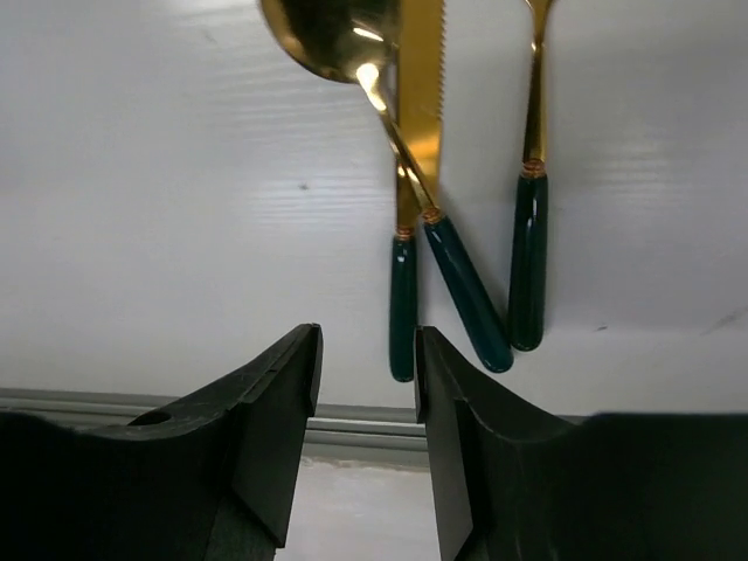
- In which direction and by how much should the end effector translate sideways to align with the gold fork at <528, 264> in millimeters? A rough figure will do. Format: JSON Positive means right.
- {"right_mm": 62}
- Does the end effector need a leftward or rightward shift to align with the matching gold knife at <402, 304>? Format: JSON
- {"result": "right"}
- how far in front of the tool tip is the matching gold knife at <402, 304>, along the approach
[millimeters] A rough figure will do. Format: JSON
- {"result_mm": 41}
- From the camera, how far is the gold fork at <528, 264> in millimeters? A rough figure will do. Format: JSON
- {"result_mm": 180}
